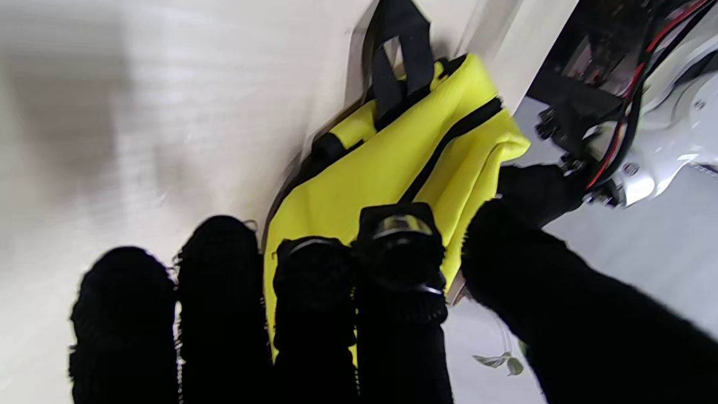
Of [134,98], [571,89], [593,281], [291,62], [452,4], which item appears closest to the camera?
[593,281]

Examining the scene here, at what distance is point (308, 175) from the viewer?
0.214 metres

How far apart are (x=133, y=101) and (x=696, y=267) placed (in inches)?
50.30

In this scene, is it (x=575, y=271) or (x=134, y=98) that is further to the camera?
(x=134, y=98)

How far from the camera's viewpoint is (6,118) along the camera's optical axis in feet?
0.282

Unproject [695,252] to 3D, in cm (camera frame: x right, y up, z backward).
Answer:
(85.6, -12.8, -95.8)

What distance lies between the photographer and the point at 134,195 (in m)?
0.128

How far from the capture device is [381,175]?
208 mm

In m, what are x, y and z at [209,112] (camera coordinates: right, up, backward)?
(-0.058, 0.035, -0.138)

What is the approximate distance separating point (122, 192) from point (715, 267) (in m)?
1.287

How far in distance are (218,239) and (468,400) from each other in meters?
0.853

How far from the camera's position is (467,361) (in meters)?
0.871

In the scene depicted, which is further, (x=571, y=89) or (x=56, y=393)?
(x=571, y=89)

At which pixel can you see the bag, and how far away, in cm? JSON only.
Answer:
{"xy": [392, 153], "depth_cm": 20.9}

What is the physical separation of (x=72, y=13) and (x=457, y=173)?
0.184 metres

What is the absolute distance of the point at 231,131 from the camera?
0.153 meters

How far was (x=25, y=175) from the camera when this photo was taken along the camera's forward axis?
96 mm

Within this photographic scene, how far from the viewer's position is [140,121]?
0.382ft
